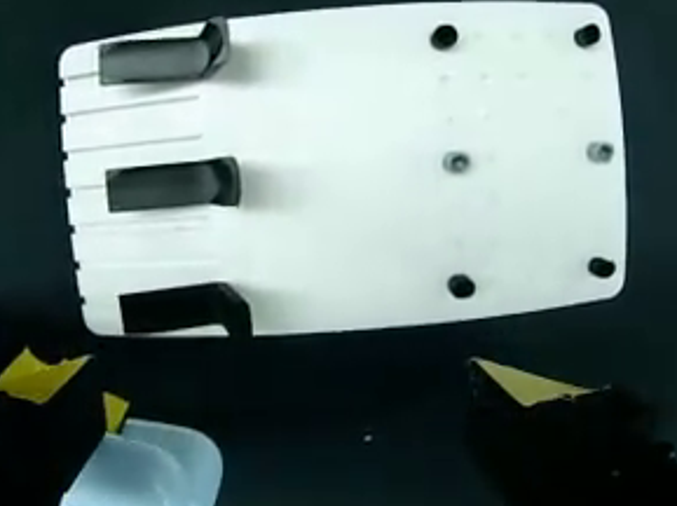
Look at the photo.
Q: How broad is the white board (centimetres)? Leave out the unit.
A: 15.9
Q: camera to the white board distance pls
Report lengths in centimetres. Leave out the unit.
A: 23.3
